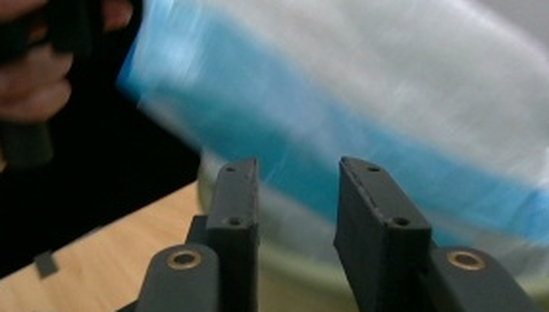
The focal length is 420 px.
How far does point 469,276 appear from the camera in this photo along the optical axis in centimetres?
6.9

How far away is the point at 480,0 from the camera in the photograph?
5.575ft

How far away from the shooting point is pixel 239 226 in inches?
3.20

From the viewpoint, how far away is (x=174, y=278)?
0.068m

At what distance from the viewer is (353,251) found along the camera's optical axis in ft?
0.316

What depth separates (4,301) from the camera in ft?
1.405

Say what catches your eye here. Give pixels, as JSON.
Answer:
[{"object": "bag", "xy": [357, 101]}]

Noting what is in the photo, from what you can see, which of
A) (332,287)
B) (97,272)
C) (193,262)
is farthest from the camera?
(97,272)

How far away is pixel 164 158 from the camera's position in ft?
4.741

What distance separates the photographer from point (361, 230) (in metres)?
0.091

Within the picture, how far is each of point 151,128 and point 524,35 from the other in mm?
1434

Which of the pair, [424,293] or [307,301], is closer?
[424,293]

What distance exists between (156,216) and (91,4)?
39.0 cm

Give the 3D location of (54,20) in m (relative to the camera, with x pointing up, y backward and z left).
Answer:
(0.058, -0.177, 0.094)

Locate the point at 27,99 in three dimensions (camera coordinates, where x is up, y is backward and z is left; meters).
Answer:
(0.026, -0.192, 0.115)

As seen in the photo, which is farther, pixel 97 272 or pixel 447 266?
pixel 97 272
